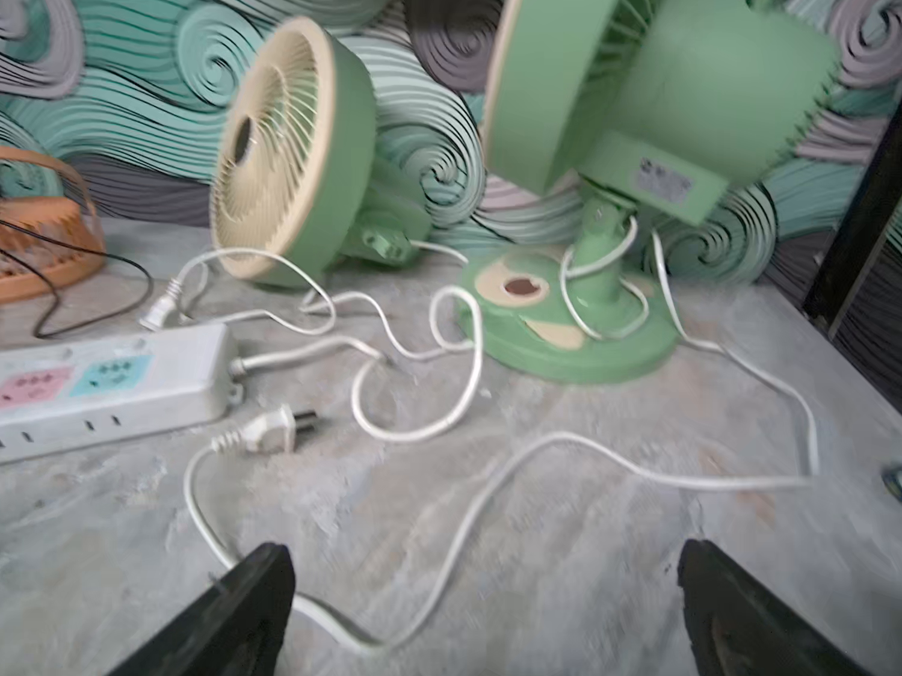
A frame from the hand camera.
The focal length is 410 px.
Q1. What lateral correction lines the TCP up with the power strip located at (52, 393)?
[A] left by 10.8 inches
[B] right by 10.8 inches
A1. A

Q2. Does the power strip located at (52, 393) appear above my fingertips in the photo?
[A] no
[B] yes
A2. B

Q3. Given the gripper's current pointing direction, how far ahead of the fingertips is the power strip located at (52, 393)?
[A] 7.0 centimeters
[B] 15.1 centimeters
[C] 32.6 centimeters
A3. B

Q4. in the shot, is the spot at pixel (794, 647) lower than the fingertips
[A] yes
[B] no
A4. A

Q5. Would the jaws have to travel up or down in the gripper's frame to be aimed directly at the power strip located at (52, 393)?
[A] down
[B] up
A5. A

